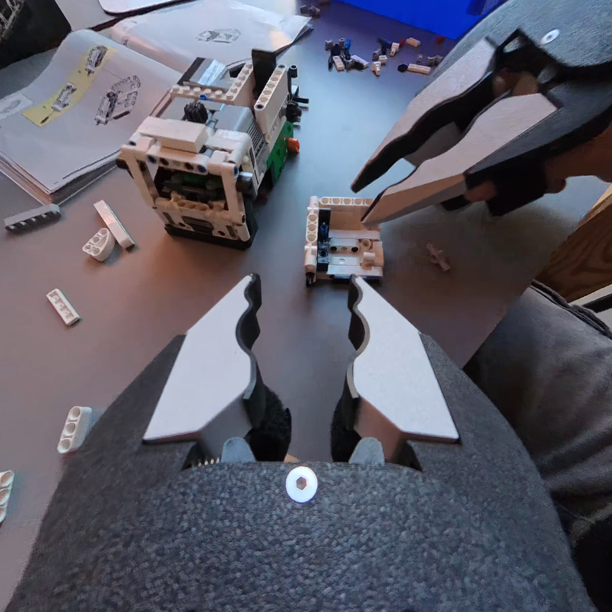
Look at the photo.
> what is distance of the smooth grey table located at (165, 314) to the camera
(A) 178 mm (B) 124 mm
(A) 178 mm
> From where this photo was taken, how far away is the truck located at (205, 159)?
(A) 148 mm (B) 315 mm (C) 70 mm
(A) 148 mm
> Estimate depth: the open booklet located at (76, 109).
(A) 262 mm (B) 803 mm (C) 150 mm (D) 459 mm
(A) 262 mm
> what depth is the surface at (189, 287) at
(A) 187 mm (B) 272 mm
(A) 187 mm
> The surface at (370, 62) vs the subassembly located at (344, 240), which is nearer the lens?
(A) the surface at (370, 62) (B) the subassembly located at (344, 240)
(B) the subassembly located at (344, 240)
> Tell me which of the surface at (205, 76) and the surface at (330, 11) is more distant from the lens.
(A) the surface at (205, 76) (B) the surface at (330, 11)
(B) the surface at (330, 11)
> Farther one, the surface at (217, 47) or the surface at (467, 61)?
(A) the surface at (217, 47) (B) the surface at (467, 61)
(A) the surface at (217, 47)
